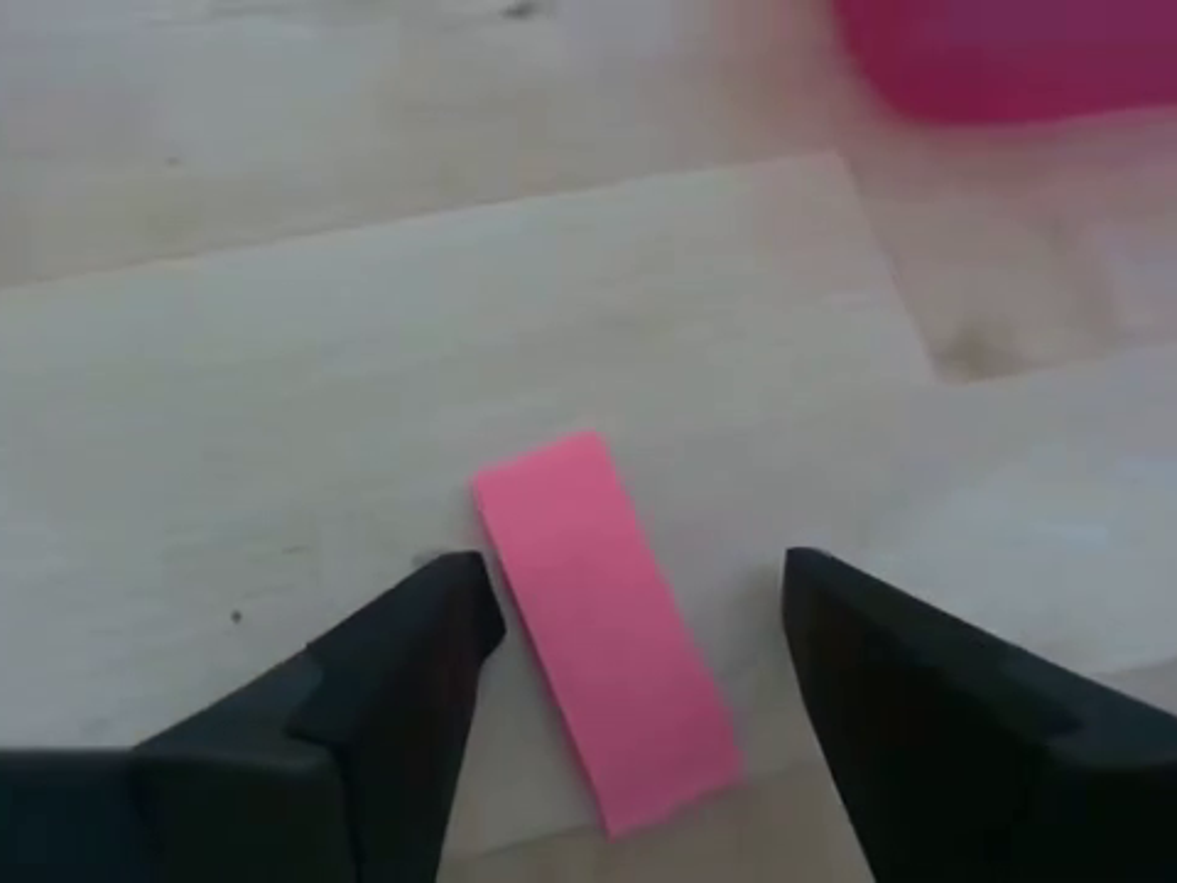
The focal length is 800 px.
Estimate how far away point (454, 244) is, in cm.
11.4
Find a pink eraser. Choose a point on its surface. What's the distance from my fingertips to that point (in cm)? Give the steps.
Where the fingertips would meet: pixel (636, 587), depth ≈ 11.0 cm
Pink eraser: pixel (641, 702), depth ≈ 9.2 cm
Ahead = object depth - fingertip depth = 9.2 - 11.0 = -1.8 cm
Right of the fingertips ≈ -0.1 cm
Down from the fingertips ≈ 1.0 cm
Total distance = √(ahead² + right² + down²) = √((-1.8)² + (-0.1)² + 1.0²) = 2.1 cm
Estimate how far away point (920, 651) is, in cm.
7.4
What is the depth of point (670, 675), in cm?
9.3
